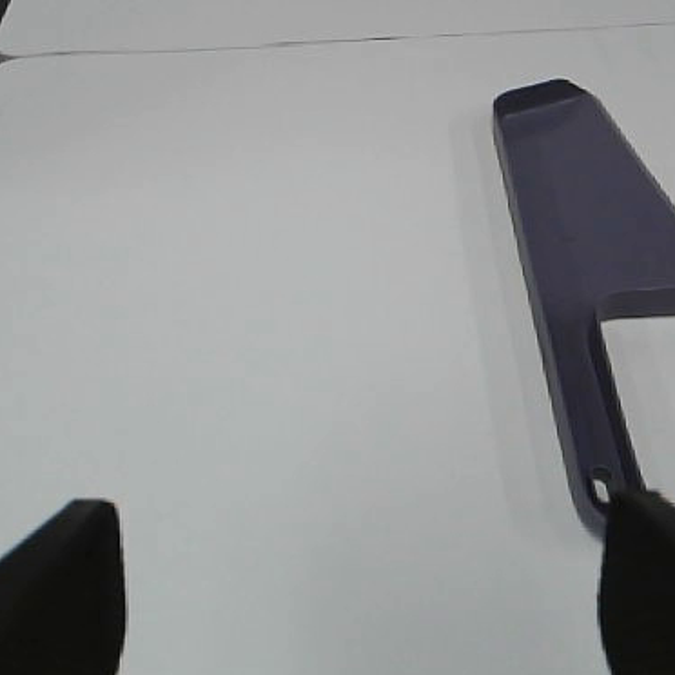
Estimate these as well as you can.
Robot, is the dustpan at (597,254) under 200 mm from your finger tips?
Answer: No.
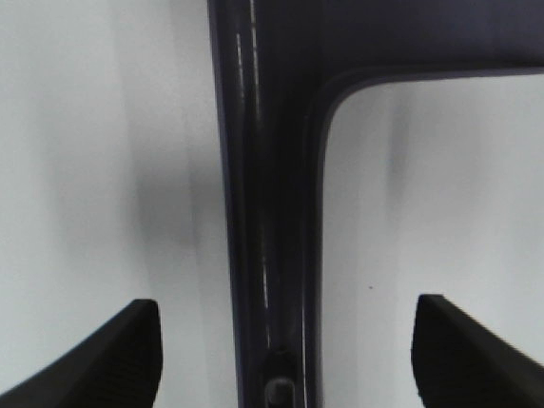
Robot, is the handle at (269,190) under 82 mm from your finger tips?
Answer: Yes.
